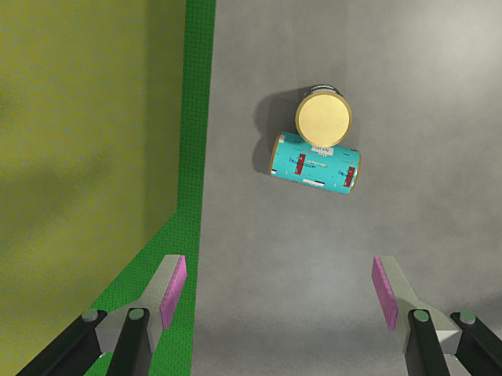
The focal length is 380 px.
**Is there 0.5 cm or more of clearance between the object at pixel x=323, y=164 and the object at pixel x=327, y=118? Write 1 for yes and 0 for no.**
1

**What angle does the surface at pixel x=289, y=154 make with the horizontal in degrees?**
about 19 deg

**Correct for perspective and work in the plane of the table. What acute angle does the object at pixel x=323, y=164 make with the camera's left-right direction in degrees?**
about 12 deg

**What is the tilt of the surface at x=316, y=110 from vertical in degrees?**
about 90 deg

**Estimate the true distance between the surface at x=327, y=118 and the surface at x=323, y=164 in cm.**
about 9.1 cm

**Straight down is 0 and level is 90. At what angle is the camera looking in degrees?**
about 21 deg

